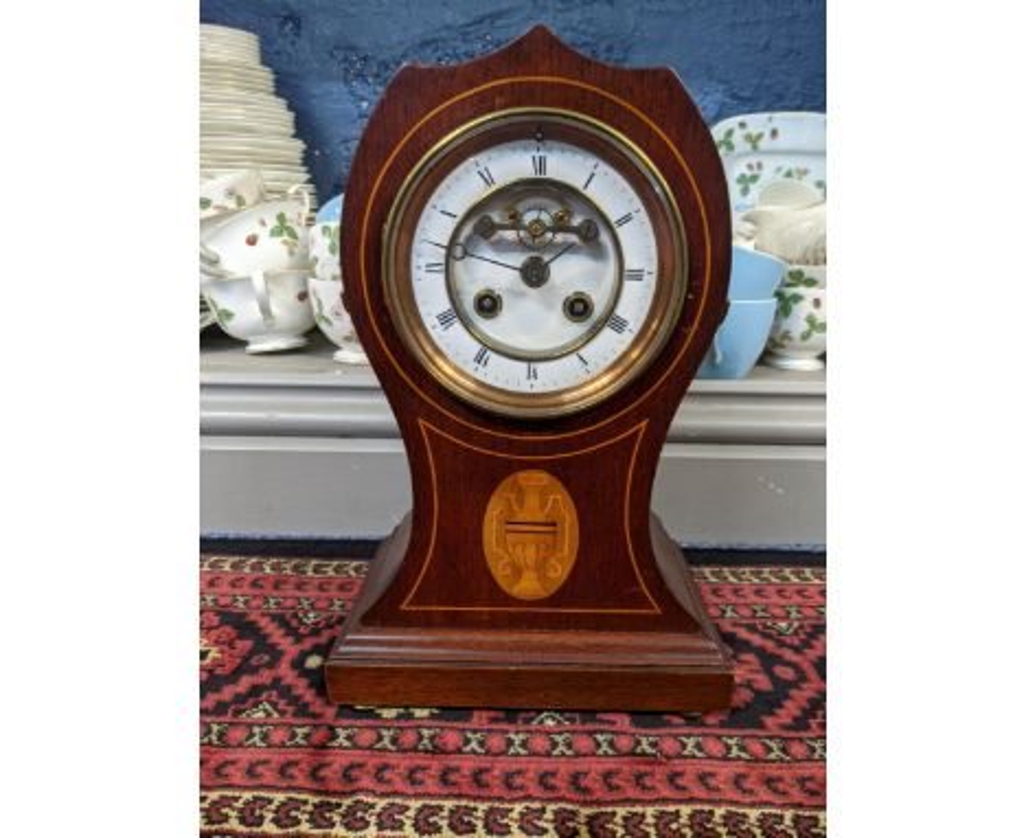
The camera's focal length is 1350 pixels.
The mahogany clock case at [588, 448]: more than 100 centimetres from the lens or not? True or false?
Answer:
false
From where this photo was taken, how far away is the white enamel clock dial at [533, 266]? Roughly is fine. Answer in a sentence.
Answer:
The distance between the lens and the white enamel clock dial at [533, 266] is 56 centimetres.
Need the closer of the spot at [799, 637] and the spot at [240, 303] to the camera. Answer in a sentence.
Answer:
Looking at the spot at [799, 637] and the spot at [240, 303], the camera sits closer to the spot at [799, 637].
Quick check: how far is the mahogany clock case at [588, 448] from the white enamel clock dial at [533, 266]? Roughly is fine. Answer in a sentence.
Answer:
The white enamel clock dial at [533, 266] lies at a distance from the mahogany clock case at [588, 448] of about 8 centimetres.
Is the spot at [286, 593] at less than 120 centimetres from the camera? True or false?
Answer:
true
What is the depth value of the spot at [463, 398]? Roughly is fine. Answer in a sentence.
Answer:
The distance between the camera and the spot at [463, 398] comes out to 56 centimetres.
